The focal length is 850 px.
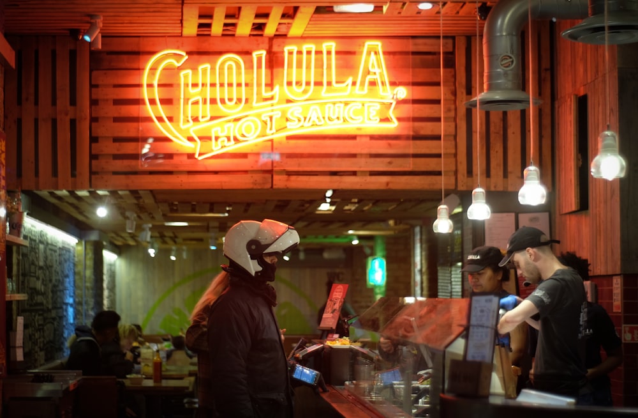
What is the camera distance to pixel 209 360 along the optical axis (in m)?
5.07

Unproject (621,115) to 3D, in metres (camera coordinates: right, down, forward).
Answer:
(2.51, -0.77, 7.06)

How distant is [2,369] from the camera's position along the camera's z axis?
6.64 meters

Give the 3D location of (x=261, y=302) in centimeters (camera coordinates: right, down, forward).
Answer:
(-32, 53, 480)

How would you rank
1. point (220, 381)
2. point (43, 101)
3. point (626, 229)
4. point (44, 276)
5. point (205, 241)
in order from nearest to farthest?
point (220, 381) < point (626, 229) < point (43, 101) < point (44, 276) < point (205, 241)

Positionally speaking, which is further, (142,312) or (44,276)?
(142,312)

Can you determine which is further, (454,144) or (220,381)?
(454,144)

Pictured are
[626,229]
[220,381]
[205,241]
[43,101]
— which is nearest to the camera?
[220,381]

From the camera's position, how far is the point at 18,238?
24.1 feet

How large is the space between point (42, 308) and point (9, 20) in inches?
146

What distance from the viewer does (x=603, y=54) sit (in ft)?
23.8

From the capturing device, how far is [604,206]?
727 centimetres

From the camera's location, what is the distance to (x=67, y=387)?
7254 millimetres

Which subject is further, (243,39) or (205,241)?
(205,241)

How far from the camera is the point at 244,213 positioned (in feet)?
39.0

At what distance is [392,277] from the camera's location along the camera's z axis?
16.4 metres

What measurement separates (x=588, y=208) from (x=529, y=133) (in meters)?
1.25

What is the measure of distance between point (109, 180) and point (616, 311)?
4.83 meters

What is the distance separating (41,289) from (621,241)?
6603 mm

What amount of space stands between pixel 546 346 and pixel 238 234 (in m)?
1.81

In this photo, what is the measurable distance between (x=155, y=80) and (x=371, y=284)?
1051 centimetres

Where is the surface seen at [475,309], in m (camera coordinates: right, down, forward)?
(0.64, 0.41, 3.49)

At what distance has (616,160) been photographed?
4.78 metres
